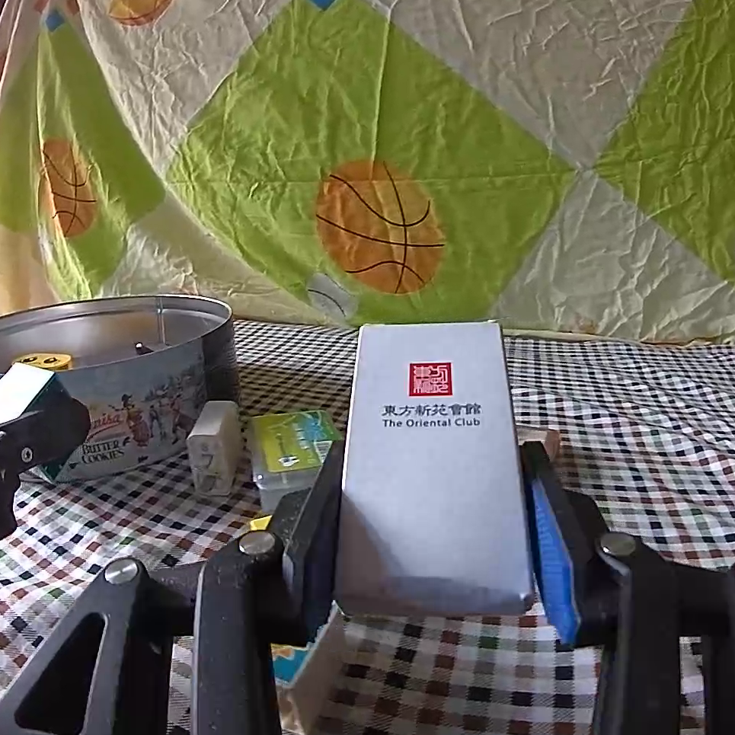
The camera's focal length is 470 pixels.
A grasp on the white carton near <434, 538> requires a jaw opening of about 0.039 metres.
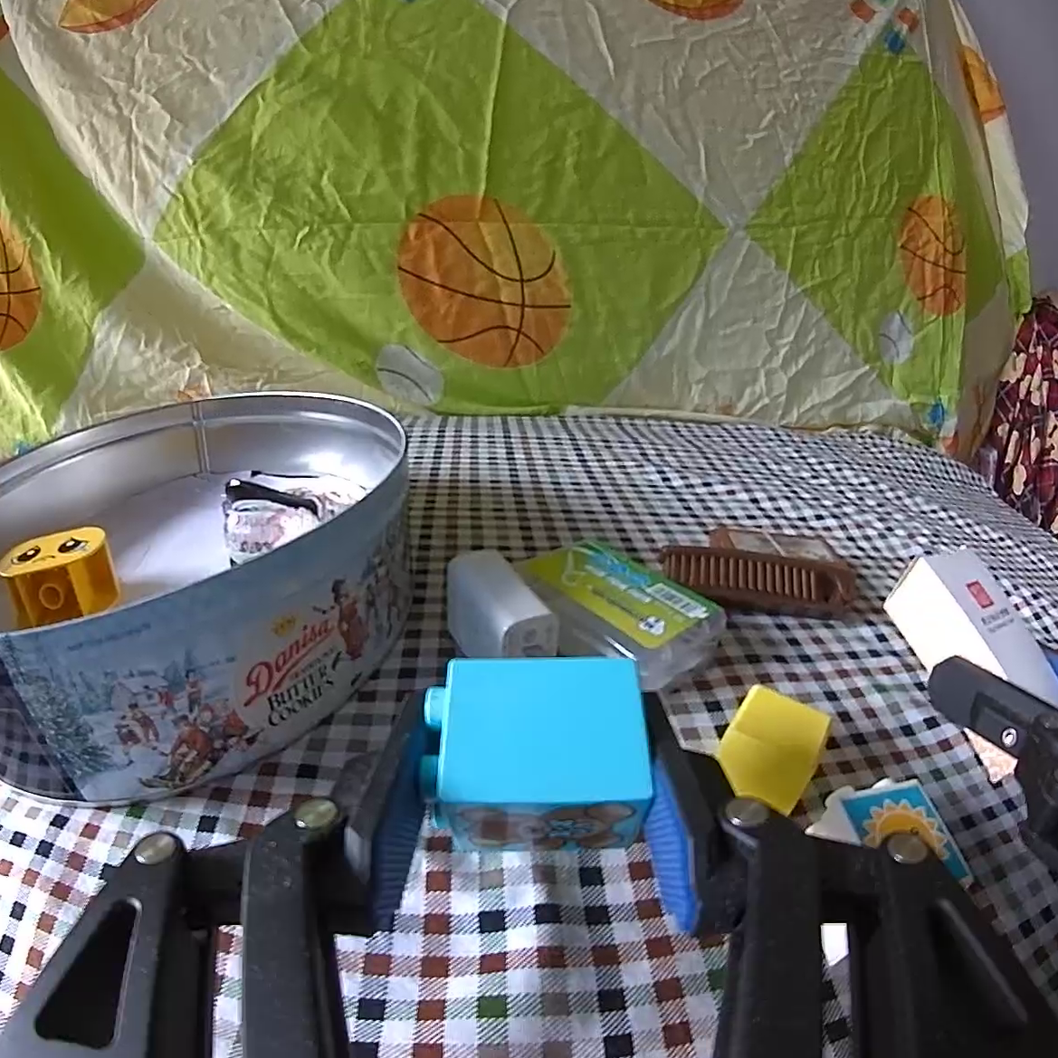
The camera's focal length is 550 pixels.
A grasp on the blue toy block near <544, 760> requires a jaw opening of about 0.037 metres.
